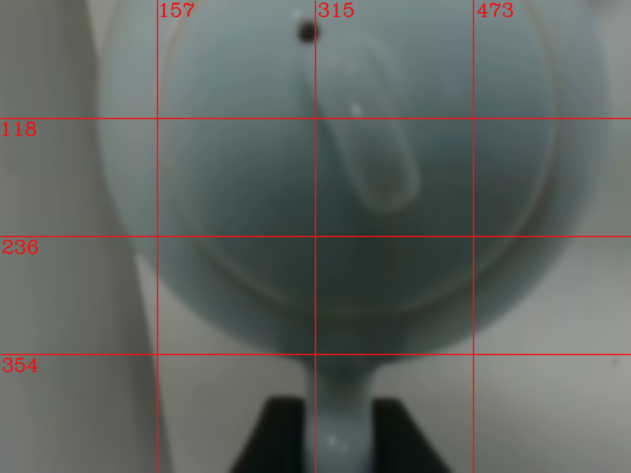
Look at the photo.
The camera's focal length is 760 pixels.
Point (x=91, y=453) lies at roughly 304 mm from the camera.
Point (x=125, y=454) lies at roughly 301 mm from the camera.
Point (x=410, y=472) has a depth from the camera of 95 mm.
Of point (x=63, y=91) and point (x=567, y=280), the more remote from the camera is point (x=63, y=91).
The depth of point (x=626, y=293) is 194 mm.
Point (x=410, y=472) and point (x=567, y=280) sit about 121 mm from each other.
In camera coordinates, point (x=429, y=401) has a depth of 224 mm.
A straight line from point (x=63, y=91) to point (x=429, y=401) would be 203 mm long.
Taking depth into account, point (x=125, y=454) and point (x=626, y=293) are 199 mm apart.
